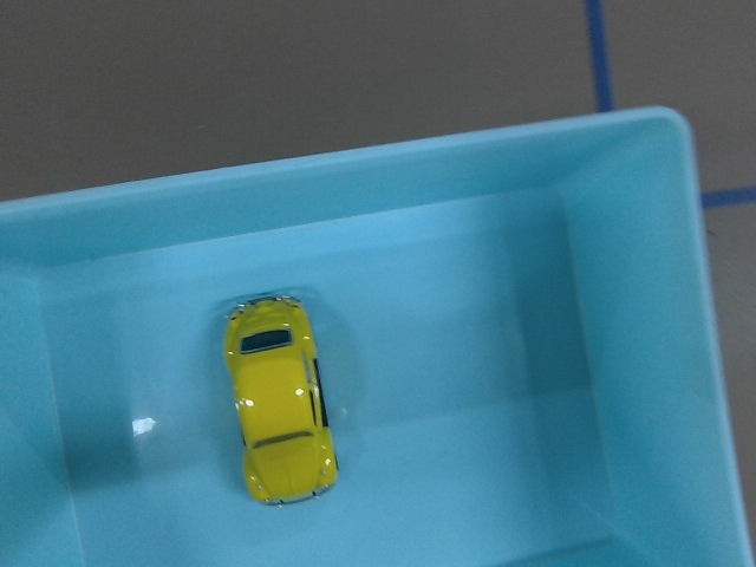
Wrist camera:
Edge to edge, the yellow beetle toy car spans 4.2 centimeters.
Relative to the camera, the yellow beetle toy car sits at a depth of 26.8 centimeters.
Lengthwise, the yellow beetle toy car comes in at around 10.4 centimeters.
